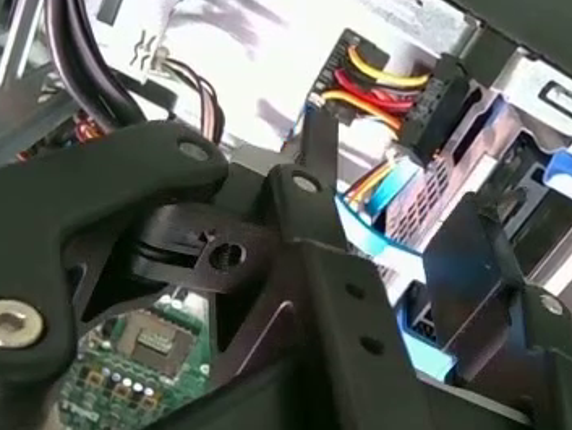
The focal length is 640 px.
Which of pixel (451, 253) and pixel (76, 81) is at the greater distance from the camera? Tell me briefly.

Pixel (76, 81) is more distant.

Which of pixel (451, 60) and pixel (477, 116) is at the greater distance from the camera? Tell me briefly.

Pixel (477, 116) is more distant.

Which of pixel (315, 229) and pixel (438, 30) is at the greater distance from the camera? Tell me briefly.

Pixel (438, 30) is more distant.

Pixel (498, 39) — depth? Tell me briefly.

Pixel (498, 39) sits about 147 millimeters away.

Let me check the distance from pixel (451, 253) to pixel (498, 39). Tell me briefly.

Straight line: 52 millimeters.

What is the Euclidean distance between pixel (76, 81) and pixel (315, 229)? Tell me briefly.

~143 millimeters

